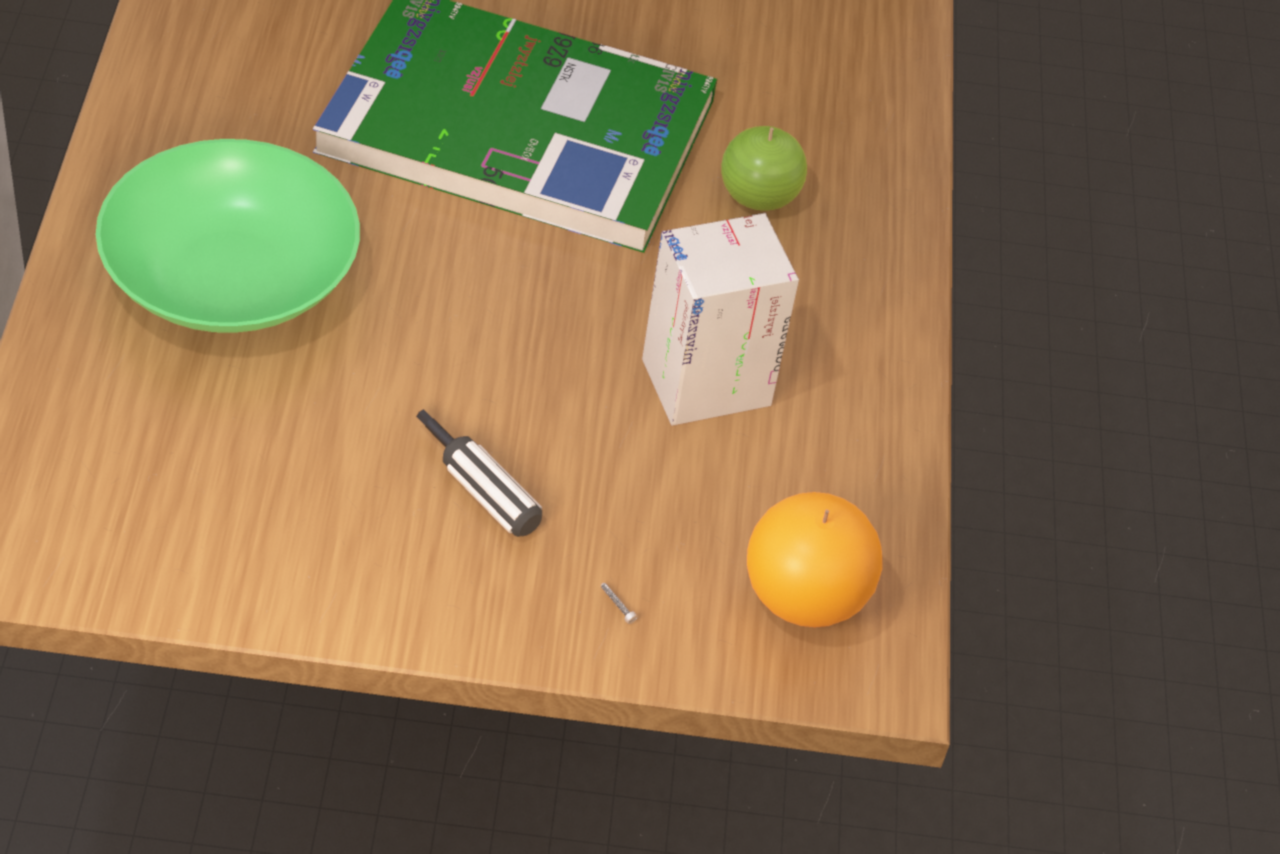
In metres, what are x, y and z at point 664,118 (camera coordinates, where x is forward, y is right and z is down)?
(1.743, 0.018, -0.222)

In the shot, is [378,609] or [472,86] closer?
[378,609]

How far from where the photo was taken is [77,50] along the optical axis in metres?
2.767

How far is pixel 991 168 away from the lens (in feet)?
9.170

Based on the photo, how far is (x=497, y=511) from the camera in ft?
4.950

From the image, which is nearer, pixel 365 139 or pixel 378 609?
pixel 378 609

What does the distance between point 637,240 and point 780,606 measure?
1.104ft

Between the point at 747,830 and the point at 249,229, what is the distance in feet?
2.701

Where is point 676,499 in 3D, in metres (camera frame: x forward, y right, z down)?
(1.549, 0.023, 0.046)

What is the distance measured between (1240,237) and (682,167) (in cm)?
121.2

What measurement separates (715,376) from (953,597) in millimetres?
892

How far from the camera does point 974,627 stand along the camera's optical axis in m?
2.371

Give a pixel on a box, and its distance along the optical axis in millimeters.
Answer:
(718, 318), 1517 millimeters

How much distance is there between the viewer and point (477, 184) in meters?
1.691

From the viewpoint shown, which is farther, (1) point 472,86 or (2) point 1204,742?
(2) point 1204,742

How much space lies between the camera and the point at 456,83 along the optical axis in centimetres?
174.4

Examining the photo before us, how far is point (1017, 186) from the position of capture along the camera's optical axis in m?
2.780

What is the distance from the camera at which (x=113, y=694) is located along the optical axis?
222.2 cm

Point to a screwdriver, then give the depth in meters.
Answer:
(486,480), 1.513 meters
